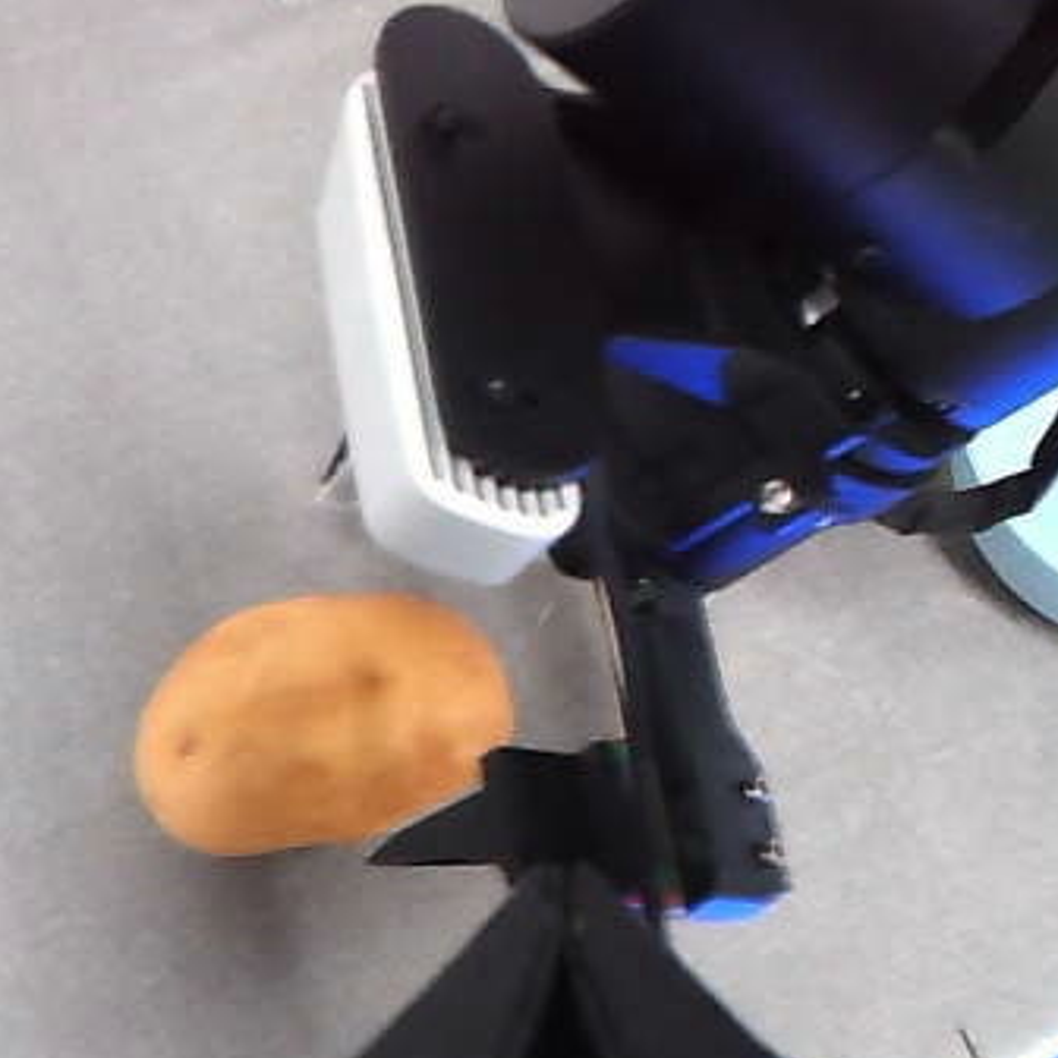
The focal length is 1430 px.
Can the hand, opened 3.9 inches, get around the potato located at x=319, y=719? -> yes
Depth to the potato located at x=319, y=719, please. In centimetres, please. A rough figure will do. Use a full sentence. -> In camera coordinates, the potato located at x=319, y=719 has a depth of 33 centimetres.
